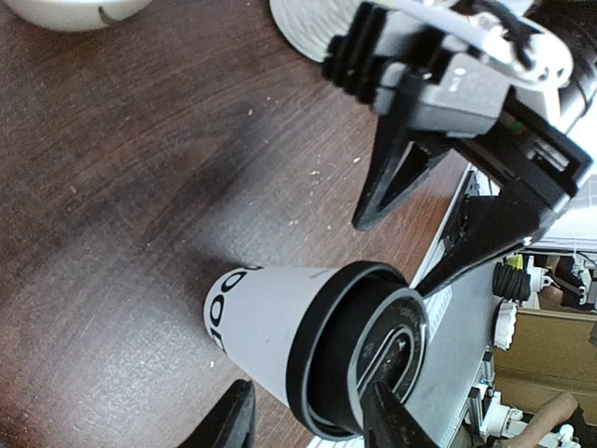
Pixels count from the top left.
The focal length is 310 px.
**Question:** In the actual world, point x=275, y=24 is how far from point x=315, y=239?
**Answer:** 18.9cm

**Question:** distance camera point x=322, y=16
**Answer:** Looks like 20.0cm.

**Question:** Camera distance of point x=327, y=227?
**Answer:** I'd estimate 27.5cm.

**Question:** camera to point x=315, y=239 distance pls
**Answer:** 26.5cm, roughly.

